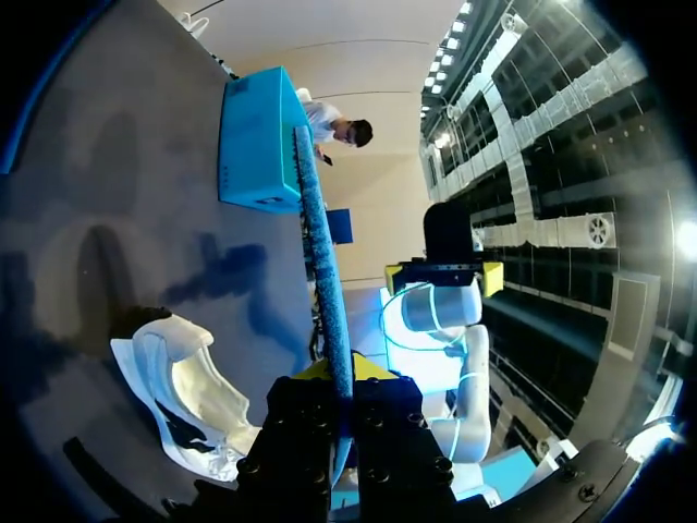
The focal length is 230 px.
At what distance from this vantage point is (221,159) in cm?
37.7

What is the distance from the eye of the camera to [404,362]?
5.978ft

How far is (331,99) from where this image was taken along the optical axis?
1.957 metres

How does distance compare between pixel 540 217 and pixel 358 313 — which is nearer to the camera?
pixel 358 313

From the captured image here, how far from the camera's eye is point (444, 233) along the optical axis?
0.915 ft

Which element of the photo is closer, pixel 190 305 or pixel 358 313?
pixel 190 305

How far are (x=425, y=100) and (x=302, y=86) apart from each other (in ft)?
16.730

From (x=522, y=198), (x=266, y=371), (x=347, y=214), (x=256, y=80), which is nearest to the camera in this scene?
(x=256, y=80)

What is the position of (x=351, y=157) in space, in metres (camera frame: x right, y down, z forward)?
(0.057, -1.341, 2.606)

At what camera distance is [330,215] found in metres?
1.757

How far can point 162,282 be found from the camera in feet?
0.779

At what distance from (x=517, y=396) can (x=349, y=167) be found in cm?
636.7

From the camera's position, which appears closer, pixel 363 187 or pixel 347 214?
pixel 347 214

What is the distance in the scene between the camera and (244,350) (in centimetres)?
44.1

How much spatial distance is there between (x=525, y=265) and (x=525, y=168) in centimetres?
222.5

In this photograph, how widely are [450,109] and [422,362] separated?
6735mm

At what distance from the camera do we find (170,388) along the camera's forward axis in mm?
142

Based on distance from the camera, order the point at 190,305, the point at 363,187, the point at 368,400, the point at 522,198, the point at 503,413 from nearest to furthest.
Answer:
1. the point at 368,400
2. the point at 190,305
3. the point at 363,187
4. the point at 522,198
5. the point at 503,413

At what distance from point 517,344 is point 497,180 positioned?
410.2 cm

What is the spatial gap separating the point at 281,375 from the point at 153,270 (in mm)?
517

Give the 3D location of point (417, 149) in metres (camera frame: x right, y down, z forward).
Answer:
(0.883, -1.452, 2.505)

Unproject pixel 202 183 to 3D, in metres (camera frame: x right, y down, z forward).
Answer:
(-0.256, -0.148, 0.331)

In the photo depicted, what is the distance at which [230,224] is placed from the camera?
0.435 meters
